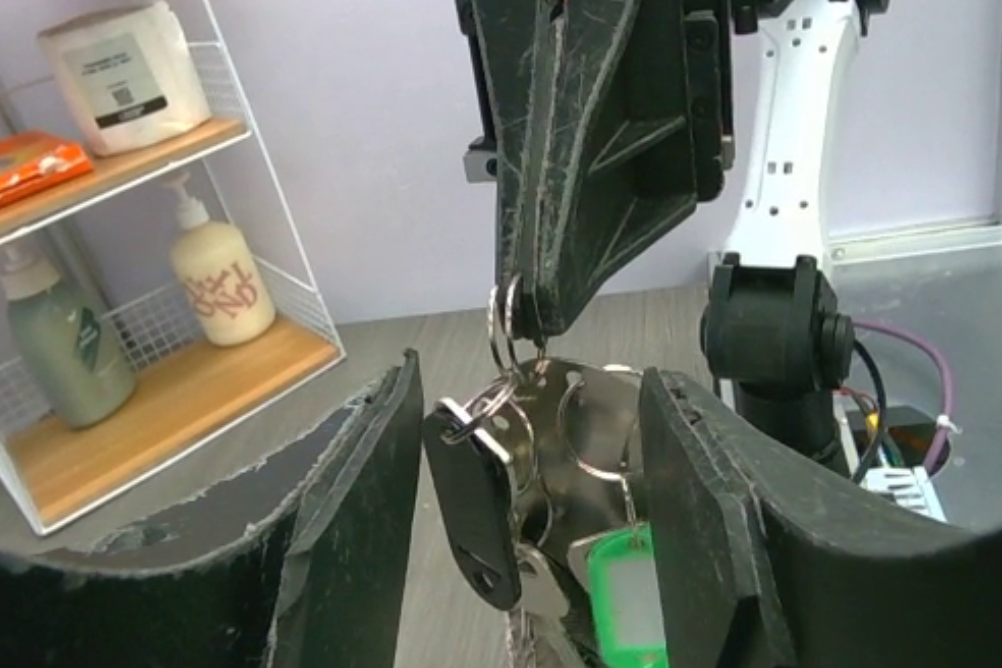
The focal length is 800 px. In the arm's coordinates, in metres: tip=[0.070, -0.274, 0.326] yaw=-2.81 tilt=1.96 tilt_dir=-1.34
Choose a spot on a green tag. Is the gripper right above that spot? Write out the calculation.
Green tag: pixel (628, 603)
Going straight down, the gripper lands at: (550, 439)
Gap right in the image: about 0.009 m
Gap up in the image: about -0.017 m
Image right, in the arm's axes = (cos(yaw), sin(yaw)) = (cos(-2.81), sin(-2.81)) = (-0.946, -0.326)
Image up, in the arm's axes = (-sin(yaw), cos(yaw)) = (0.326, -0.946)
Move = gap right * image right + gap up * image up = 0.009 * (-0.946, -0.326) + (-0.017) * (0.326, -0.946) = (-0.014, 0.013) m
New position = tip + move = (0.070, -0.274) + (-0.014, 0.013) = (0.056, -0.261) m
Distance to move = sqrt((-0.014)^2 + 0.013^2) = 0.019 m
Lined up (within 0.02 m)? 0.019 < 0.02, so yes
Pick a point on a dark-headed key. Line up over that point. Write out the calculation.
Dark-headed key: pixel (471, 504)
Going straight down, the gripper lands at: (550, 439)
Gap right in the image: about -0.017 m
Gap up in the image: about -0.007 m
Image right, in the arm's axes = (cos(yaw), sin(yaw)) = (cos(-2.81), sin(-2.81)) = (-0.946, -0.326)
Image up, in the arm's axes = (-sin(yaw), cos(yaw)) = (0.326, -0.946)
Move = gap right * image right + gap up * image up = -0.017 * (-0.946, -0.326) + (-0.007) * (0.326, -0.946) = (0.014, 0.012) m
New position = tip + move = (0.070, -0.274) + (0.014, 0.012) = (0.084, -0.262) m
Distance to move = sqrt(0.014^2 + 0.012^2) = 0.018 m
Lined up to begin with (within 0.02 m)? 0.018 < 0.02, so yes
